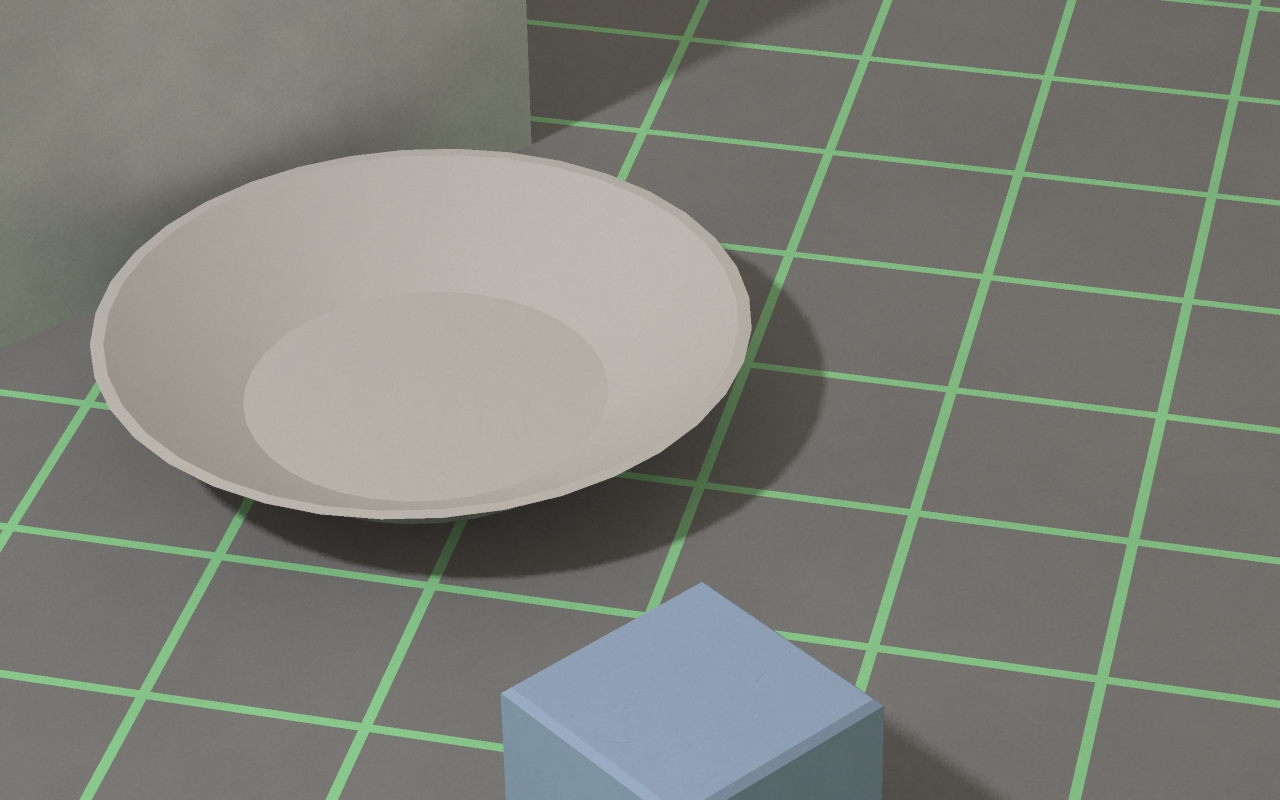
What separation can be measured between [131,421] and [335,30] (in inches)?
5.13

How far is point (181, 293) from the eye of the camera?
890 mm

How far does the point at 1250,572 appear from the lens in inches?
32.45

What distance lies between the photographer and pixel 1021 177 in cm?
95.7

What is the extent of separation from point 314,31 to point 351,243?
0.051m

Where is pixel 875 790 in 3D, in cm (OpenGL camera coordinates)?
(4.5, -7.4, -72.3)

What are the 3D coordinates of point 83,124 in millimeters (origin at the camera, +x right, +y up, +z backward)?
(-129, 64, -886)

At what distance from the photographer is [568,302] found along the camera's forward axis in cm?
90.3

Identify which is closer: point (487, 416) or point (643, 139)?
point (487, 416)

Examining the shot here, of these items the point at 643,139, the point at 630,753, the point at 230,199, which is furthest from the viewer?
the point at 643,139

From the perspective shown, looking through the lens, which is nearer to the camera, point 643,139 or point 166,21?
point 166,21

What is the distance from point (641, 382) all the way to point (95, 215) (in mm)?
138

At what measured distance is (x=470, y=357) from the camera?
889 millimetres

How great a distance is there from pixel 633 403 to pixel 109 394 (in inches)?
4.64

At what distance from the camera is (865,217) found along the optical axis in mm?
943

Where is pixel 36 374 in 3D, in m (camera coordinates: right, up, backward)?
(-0.141, 0.006, -0.893)

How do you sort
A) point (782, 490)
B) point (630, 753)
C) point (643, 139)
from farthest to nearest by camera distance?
point (643, 139) → point (782, 490) → point (630, 753)

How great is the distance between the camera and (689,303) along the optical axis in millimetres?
882

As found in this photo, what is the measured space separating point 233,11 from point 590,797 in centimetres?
26.6

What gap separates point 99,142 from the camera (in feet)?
2.925

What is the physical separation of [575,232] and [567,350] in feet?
0.116

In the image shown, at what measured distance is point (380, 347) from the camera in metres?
0.893
